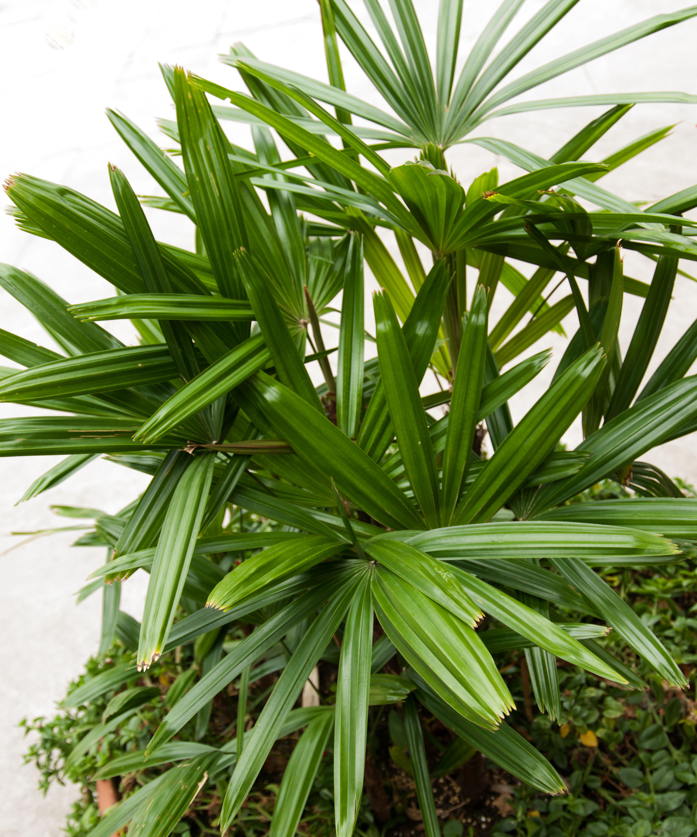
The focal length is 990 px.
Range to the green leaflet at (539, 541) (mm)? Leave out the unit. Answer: 708
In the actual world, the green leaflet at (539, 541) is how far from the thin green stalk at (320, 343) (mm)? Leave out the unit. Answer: 391
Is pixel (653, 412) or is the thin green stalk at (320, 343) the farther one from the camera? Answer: thin green stalk at (320, 343)
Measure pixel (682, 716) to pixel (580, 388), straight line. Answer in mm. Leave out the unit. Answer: 613
